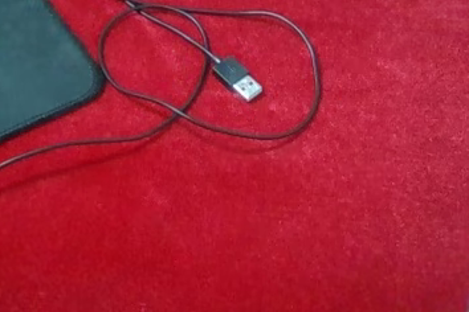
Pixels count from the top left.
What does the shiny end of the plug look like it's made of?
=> The shiny end of the plug looks like it's made of metal.
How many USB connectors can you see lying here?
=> There is one USB connector in view.
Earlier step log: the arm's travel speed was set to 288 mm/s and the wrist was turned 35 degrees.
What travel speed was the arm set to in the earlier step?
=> The arm's travel speed was set to 288 mm/s.
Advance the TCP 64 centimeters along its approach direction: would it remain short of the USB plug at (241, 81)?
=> No.
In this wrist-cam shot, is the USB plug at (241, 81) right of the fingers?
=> Yes.
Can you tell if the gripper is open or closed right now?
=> No, the gripper's fingers aren't visible in this photo, so I can't tell whether it is open or closed.
